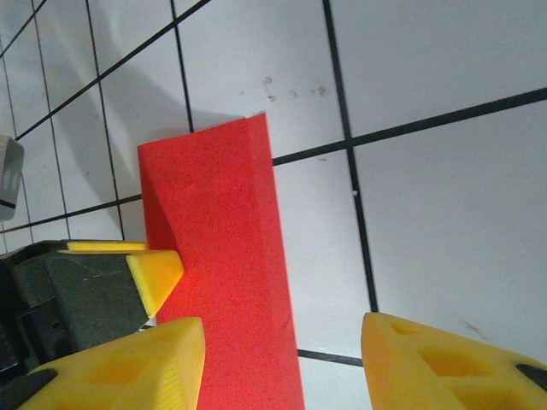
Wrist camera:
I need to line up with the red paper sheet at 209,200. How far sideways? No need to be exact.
Roughly 40 millimeters to the left.
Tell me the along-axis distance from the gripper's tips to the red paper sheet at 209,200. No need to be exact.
Still 112 millimeters.
